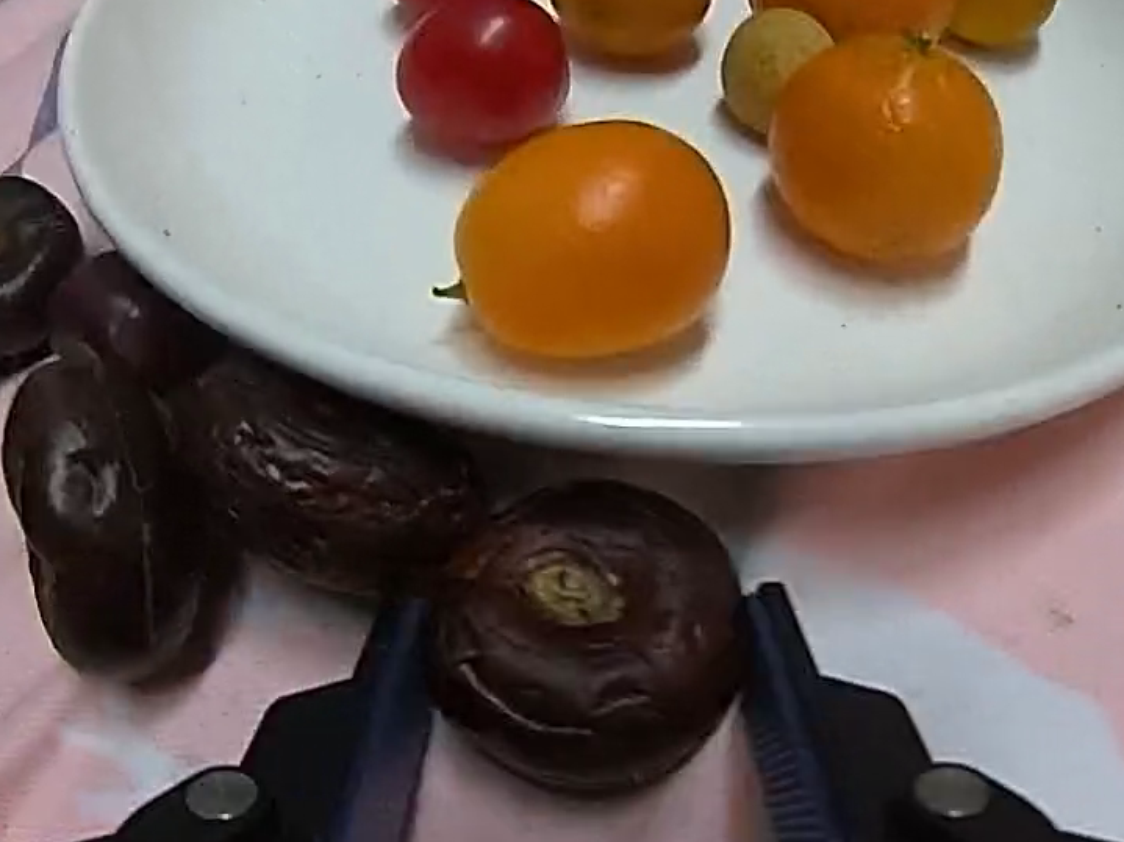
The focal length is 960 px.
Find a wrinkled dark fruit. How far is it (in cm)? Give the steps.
Location: (590, 614)
Opposite edges: (433, 638), (740, 638)
Size in the image = 740 − 433 = 307 px
Real size ≈ 3.7 cm
Distance from the camera = focal length × real size / size in the image = 960 × 3.7 / 307 = 11.6 cm
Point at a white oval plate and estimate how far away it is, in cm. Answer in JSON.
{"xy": [243, 149], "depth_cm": 18.5}
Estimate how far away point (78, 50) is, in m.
0.164
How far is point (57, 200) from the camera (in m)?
0.164
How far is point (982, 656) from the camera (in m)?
0.126
